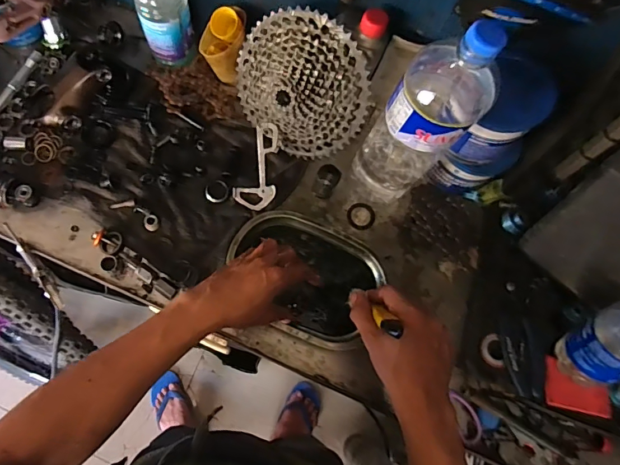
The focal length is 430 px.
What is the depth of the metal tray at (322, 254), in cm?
59.5
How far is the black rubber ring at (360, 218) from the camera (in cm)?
64.0
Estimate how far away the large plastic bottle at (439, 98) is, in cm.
49.1
